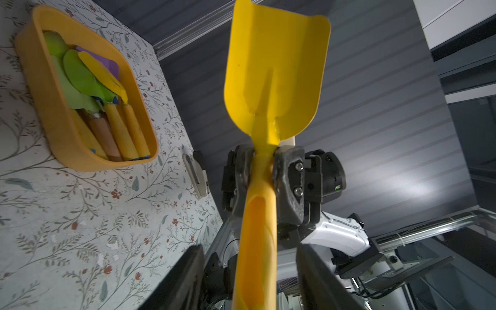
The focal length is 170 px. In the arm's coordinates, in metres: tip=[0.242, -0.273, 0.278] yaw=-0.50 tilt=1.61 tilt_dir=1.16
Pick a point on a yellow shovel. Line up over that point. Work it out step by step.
Yellow shovel: pixel (279, 41)
Spot straight below the gripper: (247, 253)
Offset right in the image ≈ -0.088 m (as if seen from straight overhead; perspective puts the point's pixel right of the landing spot)
Offset up in the image ≈ 0.097 m
Image right, in the arm's axes = (cos(yaw), sin(yaw)) = (cos(-0.50), sin(-0.50)) = (0.878, -0.479)
Image up, in the arm's axes = (-sin(yaw), cos(yaw)) = (0.479, 0.878)
Move = offset right × image right + offset up × image up = -0.088 × (0.878, -0.479) + 0.097 × (0.479, 0.878) = (-0.031, 0.127) m
Goal = tip + move = (0.242, -0.273) + (-0.031, 0.127) = (0.211, -0.146) m
Length of the move = √((-0.031)² + 0.127²) = 0.131 m
Lined up before the move (within 0.02 m)? 0.131 ≥ 0.02, so no
